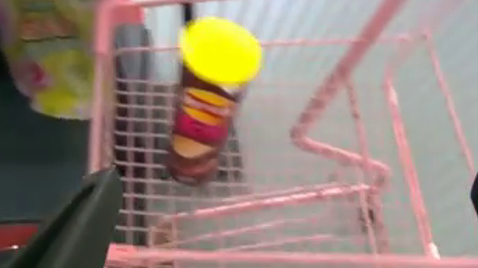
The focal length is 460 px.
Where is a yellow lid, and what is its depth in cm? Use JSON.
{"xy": [220, 46], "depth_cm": 38.4}
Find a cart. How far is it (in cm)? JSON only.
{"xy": [291, 214], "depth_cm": 116.1}
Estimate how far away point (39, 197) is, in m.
0.628
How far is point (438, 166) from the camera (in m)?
1.377
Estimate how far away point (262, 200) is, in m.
1.124
